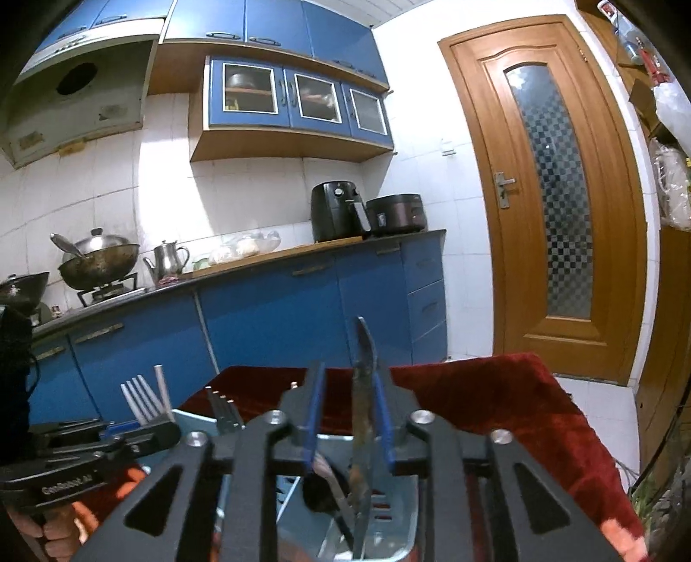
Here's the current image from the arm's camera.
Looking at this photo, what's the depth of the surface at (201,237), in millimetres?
About 1010 millimetres
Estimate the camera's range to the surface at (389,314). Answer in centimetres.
About 110.4 centimetres
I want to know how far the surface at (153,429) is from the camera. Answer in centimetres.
About 12.0 centimetres
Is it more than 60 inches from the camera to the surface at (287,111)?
No
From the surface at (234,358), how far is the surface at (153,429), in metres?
About 0.583 metres
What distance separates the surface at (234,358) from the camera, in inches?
About 26.3 inches
